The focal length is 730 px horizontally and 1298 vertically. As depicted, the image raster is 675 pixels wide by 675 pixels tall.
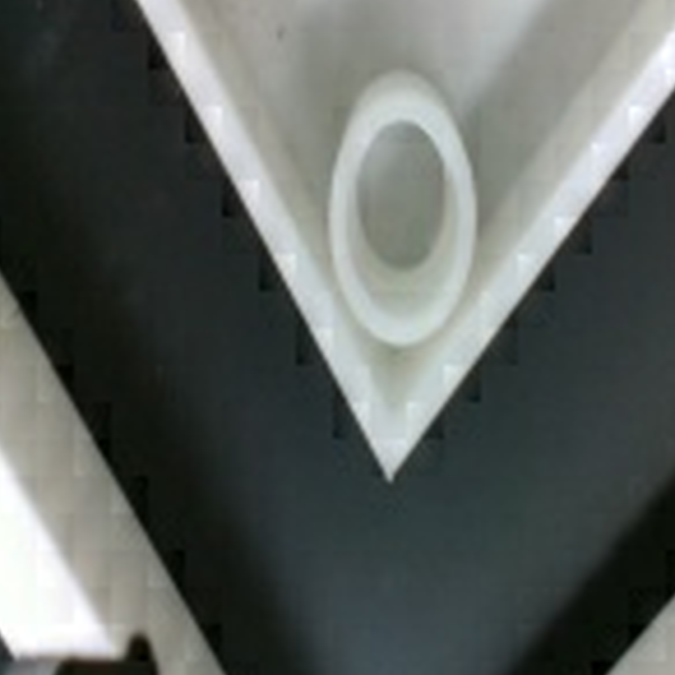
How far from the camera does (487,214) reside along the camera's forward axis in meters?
0.181

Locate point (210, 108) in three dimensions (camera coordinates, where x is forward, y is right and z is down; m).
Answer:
(0.154, -0.026, -0.027)

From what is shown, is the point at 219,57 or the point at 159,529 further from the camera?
the point at 159,529

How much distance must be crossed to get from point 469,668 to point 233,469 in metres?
0.074

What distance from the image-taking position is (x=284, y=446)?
0.200 metres

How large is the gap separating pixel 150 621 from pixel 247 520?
0.029 m

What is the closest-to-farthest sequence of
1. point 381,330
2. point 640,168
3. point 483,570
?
point 381,330
point 640,168
point 483,570

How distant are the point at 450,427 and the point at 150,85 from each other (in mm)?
91

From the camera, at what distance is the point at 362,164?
0.180 m

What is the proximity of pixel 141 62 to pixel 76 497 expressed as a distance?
0.062 meters

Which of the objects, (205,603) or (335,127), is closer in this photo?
(335,127)

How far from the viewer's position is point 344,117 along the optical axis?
0.180m

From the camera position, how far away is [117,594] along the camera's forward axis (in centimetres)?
18.6

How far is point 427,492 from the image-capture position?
20.0 cm

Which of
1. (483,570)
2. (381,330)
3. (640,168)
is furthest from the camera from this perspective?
(483,570)

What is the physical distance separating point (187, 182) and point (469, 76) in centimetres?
7.2

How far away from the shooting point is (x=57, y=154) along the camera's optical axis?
18.9 centimetres

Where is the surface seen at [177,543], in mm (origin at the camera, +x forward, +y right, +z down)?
(206, -43, 32)

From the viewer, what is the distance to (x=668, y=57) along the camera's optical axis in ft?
0.474

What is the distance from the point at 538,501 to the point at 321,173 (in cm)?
7.9

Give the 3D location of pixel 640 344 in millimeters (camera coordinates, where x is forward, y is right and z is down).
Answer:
(189, 81, 1)

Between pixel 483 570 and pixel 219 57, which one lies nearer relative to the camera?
pixel 219 57

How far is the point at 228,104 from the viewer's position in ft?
0.506
